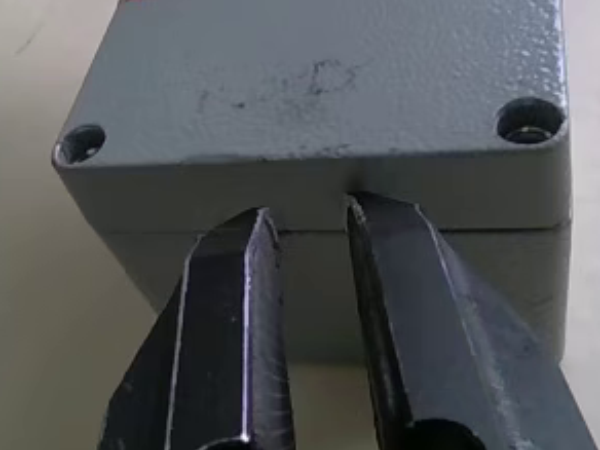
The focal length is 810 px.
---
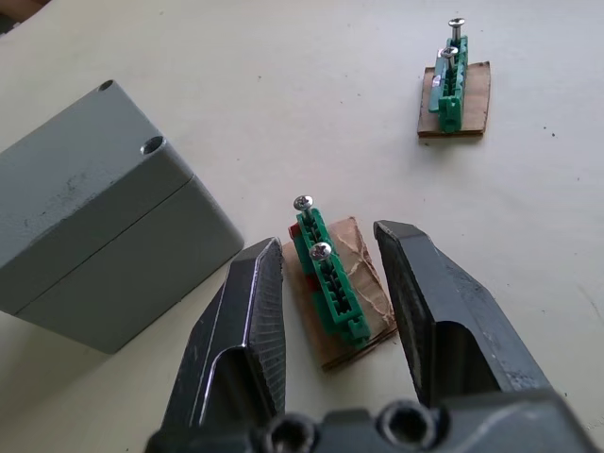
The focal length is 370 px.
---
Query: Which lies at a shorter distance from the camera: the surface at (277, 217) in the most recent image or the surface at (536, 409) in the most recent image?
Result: The surface at (536, 409) in the most recent image
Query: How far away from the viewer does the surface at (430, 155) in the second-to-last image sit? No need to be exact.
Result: About 4 inches
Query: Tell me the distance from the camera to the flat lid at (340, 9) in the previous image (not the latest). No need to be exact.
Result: About 5 inches
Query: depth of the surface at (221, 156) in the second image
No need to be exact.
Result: About 7 inches
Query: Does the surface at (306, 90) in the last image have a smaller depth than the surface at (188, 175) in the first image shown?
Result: No
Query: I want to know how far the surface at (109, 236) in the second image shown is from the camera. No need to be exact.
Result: About 4 inches
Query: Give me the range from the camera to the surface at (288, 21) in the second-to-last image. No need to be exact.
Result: About 5 inches
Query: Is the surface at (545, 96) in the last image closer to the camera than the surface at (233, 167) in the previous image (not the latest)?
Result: No
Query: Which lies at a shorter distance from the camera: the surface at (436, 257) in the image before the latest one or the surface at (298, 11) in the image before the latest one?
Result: The surface at (436, 257) in the image before the latest one
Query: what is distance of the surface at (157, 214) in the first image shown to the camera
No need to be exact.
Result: About 5 inches
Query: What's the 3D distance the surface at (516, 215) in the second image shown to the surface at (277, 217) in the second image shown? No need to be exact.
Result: About 3 inches
